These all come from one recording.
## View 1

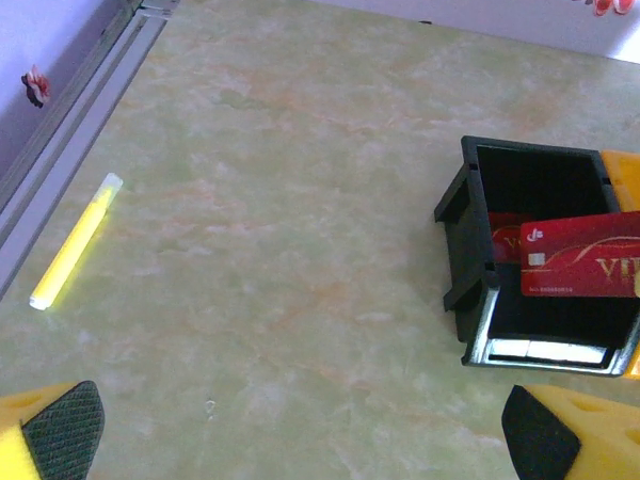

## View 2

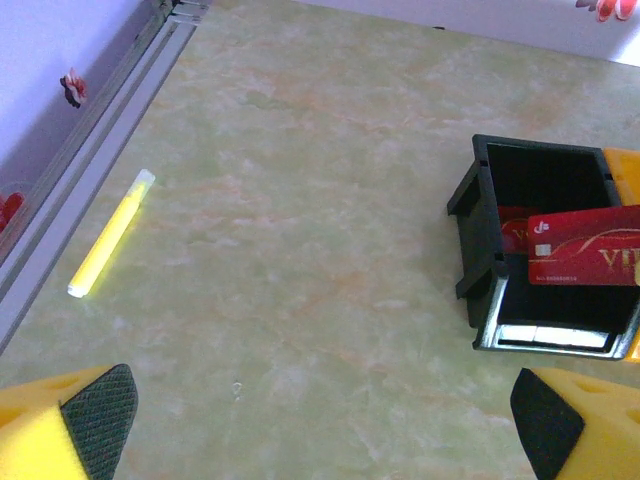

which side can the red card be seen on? right
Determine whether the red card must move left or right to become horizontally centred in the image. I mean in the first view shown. left
